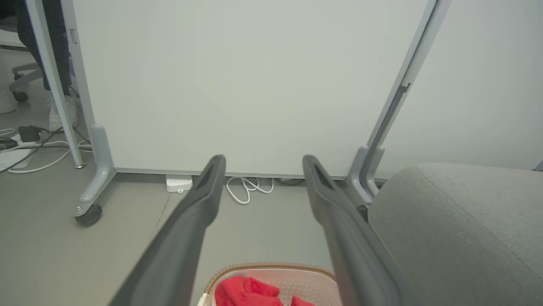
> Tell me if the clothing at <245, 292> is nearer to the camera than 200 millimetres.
no
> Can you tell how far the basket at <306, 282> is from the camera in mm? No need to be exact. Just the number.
454
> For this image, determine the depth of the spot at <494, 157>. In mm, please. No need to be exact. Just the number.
989
